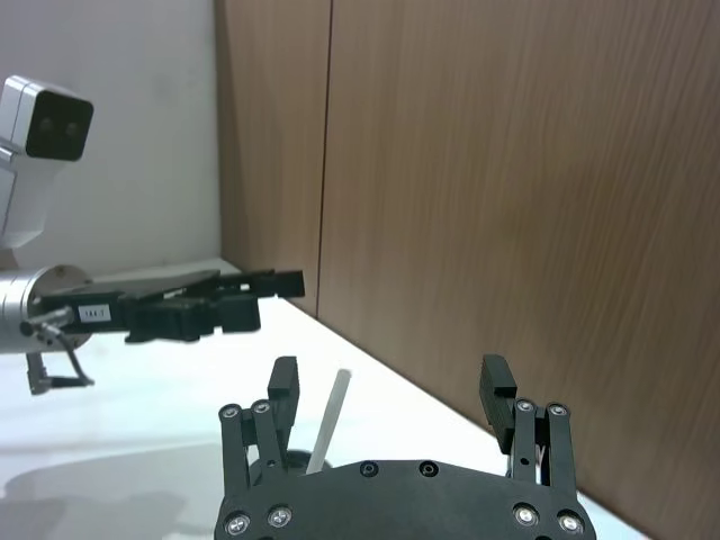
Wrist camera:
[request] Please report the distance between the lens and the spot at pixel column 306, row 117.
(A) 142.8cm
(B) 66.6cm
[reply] B
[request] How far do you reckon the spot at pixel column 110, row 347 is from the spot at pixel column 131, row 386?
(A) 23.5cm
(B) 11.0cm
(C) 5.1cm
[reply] B
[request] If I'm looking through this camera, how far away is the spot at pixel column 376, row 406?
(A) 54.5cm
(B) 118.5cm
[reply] A
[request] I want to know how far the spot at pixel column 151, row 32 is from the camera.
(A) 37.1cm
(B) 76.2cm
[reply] B
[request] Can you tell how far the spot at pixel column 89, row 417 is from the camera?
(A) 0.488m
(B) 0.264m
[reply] A
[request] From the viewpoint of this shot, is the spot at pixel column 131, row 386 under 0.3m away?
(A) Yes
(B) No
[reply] B
